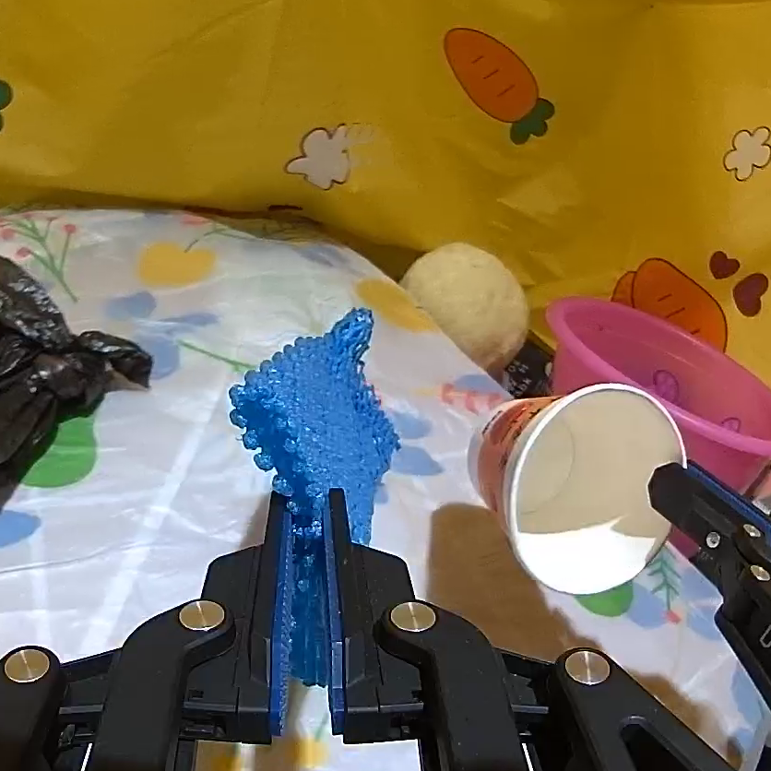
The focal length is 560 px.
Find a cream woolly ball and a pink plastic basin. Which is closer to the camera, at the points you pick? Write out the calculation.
Cream woolly ball: at (460, 284), depth ≈ 52.2 cm
Pink plastic basin: at (701, 397), depth ≈ 44.7 cm
Compare the depths: 44.7 < 52.2
Closer: pink plastic basin
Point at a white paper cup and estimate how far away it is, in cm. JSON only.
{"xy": [563, 468], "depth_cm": 21.1}
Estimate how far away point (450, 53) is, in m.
0.52
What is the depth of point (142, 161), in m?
0.43
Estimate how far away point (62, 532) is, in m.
0.22
